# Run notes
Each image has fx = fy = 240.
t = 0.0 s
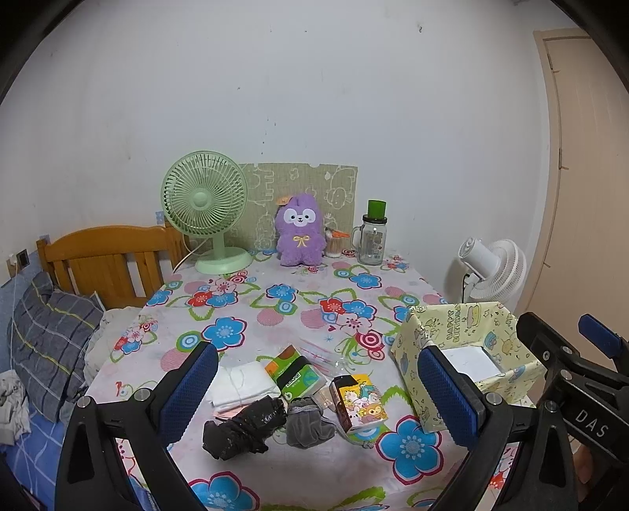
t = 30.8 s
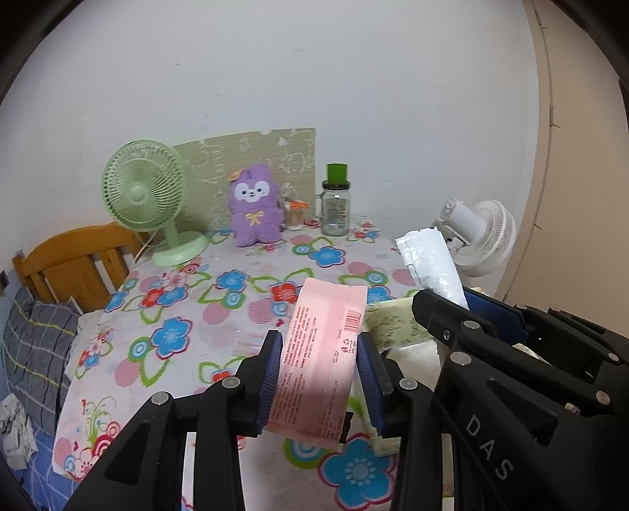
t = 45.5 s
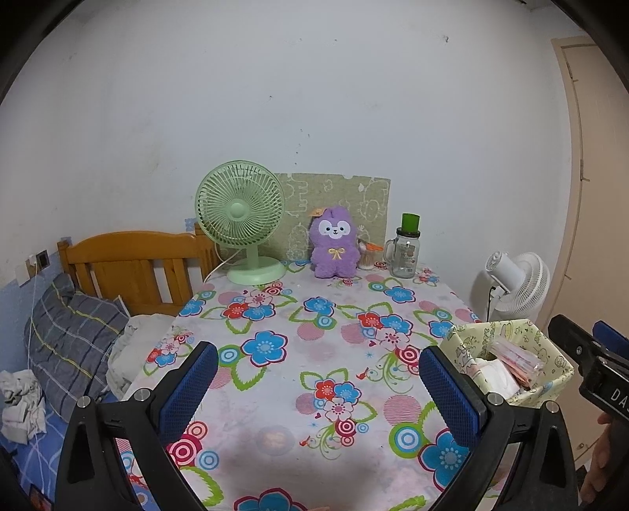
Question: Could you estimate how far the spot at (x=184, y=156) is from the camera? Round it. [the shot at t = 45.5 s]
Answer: 25 inches

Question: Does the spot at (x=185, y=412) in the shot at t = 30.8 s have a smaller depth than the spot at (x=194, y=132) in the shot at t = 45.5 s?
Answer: yes

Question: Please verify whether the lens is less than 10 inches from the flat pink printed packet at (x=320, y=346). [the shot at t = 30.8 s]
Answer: yes

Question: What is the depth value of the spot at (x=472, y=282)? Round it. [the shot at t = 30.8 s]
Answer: 43 inches

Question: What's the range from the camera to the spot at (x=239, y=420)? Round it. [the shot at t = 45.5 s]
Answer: 11 inches

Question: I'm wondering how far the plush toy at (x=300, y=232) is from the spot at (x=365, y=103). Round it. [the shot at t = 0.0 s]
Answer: 19 inches

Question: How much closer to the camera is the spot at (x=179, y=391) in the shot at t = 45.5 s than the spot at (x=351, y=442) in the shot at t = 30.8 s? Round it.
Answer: 6 inches

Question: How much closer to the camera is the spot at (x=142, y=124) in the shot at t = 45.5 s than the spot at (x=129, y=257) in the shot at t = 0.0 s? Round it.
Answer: 6 inches

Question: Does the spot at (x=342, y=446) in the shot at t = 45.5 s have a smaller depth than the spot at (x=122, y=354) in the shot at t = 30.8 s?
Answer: yes

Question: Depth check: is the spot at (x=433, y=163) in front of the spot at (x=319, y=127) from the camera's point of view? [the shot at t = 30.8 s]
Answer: no

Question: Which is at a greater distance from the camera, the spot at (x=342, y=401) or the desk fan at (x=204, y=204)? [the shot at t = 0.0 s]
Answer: the desk fan at (x=204, y=204)

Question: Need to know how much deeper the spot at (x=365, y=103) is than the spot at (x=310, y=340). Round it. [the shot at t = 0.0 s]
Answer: 9 inches

